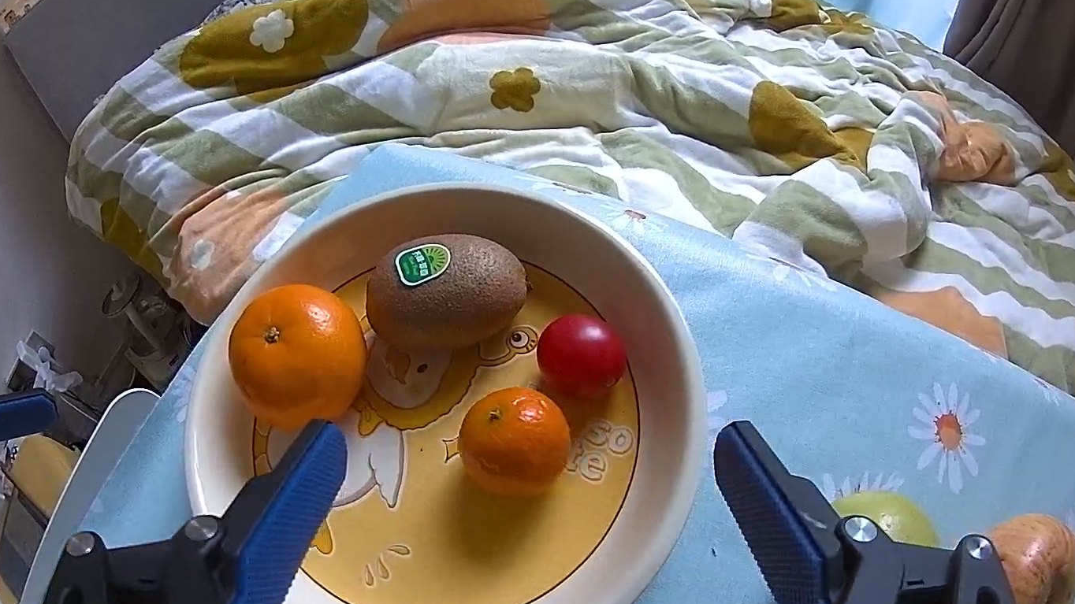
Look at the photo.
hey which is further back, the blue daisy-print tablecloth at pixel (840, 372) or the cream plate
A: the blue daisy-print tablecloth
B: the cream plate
A
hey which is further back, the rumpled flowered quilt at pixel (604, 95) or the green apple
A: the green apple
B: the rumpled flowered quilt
B
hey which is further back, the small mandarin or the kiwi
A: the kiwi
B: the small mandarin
A
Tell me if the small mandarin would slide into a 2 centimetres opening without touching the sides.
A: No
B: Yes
A
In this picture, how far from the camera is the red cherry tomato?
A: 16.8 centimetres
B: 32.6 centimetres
A
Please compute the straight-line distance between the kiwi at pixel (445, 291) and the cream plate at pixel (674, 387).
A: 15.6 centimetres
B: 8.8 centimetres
B
